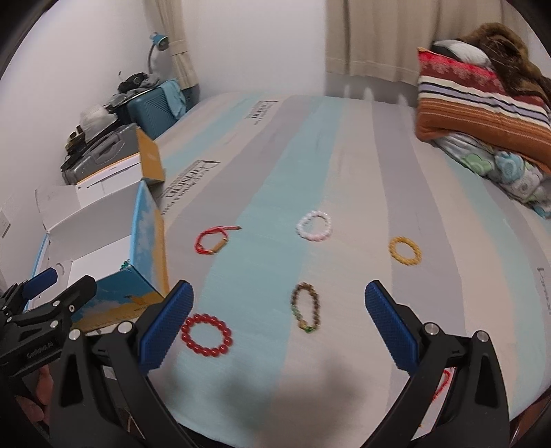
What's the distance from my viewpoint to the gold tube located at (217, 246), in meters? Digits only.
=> 0.370
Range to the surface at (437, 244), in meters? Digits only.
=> 0.340
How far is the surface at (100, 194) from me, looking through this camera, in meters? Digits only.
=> 0.496
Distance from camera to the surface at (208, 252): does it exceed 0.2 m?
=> Yes.
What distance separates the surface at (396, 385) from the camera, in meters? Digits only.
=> 0.191
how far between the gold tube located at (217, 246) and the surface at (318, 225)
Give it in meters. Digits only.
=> 0.189
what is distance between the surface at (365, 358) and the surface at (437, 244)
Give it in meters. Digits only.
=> 0.269
